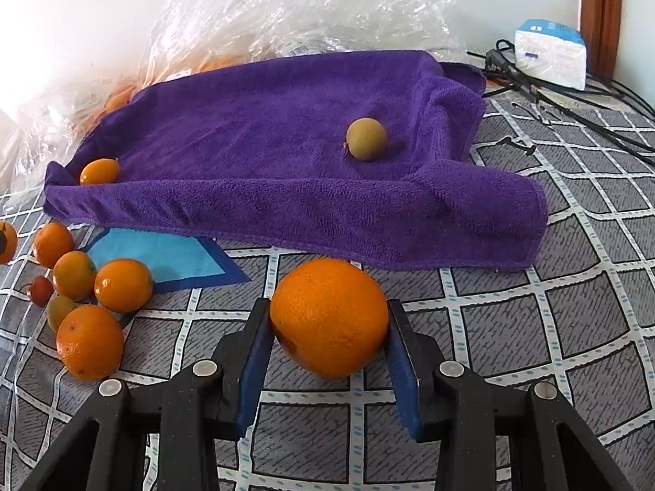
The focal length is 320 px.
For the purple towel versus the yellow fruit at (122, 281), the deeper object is the purple towel.
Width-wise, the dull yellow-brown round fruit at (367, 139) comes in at 2.6 cm.
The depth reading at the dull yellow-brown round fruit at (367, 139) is 19.4 cm.
